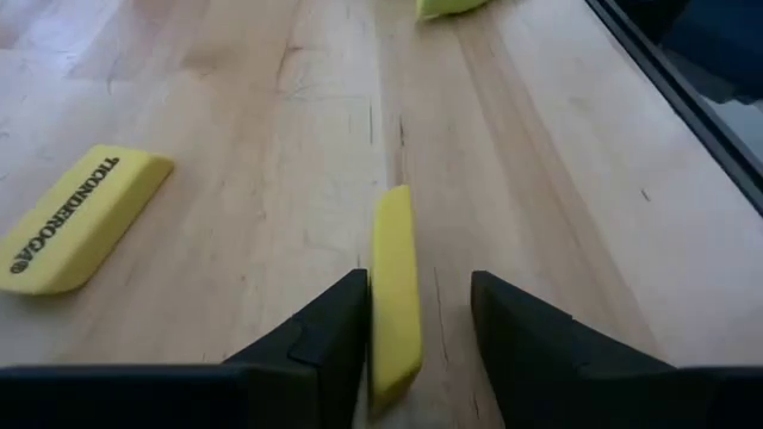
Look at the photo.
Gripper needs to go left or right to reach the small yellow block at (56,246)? Looks like left.
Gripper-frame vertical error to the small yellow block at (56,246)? Looks like 1.3 cm up.
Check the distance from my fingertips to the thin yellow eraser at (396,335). The gap is 2.7 cm.
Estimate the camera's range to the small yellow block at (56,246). 10.3 cm or so.
